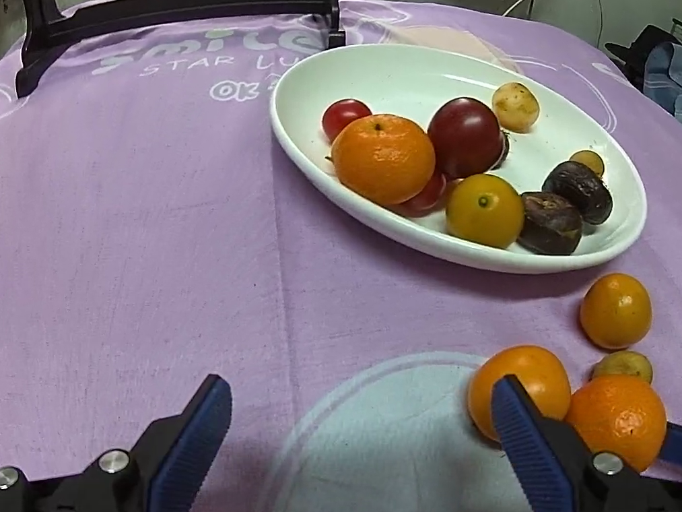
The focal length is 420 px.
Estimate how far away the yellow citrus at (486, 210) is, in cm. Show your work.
True span ≈ 3.6 cm
Edge pixels: (446, 201), (523, 218)
Span in pixels = √((523 - 446)² + (218 - 201)²) = 79 px
Depth = focal length × true span / span in pixels = 420 × 3.6 / 79 = 19.1 cm
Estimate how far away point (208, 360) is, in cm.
15.5
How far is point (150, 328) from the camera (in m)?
0.160
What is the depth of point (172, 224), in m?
0.198
